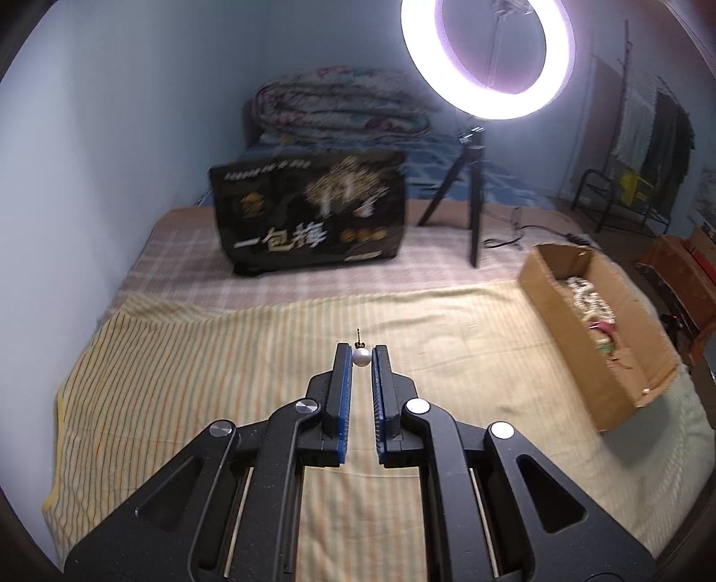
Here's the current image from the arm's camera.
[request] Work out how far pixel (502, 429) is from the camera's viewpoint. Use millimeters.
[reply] 64 mm
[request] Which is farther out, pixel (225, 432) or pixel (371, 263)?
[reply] pixel (371, 263)
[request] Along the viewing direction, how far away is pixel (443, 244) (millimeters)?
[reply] 419 mm
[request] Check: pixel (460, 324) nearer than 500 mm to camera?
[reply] yes
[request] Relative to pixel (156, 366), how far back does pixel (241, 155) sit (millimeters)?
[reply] 639 mm
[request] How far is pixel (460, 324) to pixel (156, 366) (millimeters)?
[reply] 331 mm
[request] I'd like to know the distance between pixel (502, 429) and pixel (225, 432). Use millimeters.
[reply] 80 mm
